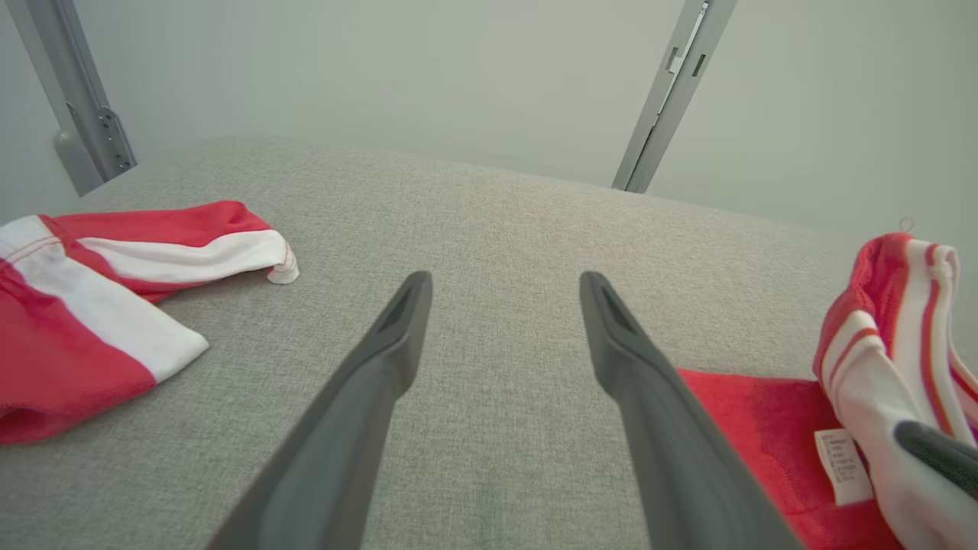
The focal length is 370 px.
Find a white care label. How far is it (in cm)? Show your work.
Pixel: (840, 467)
Edge pixels: (830, 429), (856, 502)
Size in the image = sqrt((856 - 830)**2 + (502 - 429)**2) = 77 px
Actual size ~ 3.2 cm
Distance from the camera = focal length * actual size / size in the image = 370 * 3.2 / 77 = 15.4 cm
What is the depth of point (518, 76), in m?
0.63
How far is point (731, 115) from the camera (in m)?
0.65
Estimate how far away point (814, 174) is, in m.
0.71
